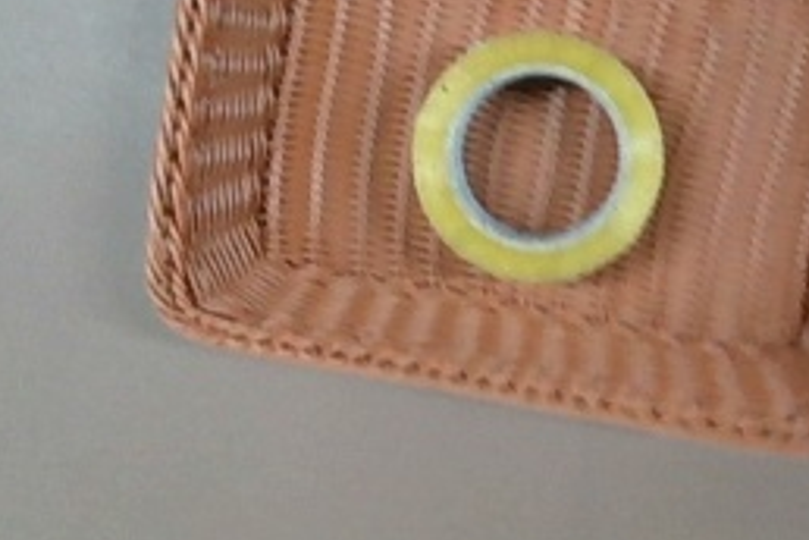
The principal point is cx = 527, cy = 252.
How many inches is the tape from the camera along each axis? The axes are x forward, y left, z up; give signed x, y, z.
22.4, 1.0, 0.4
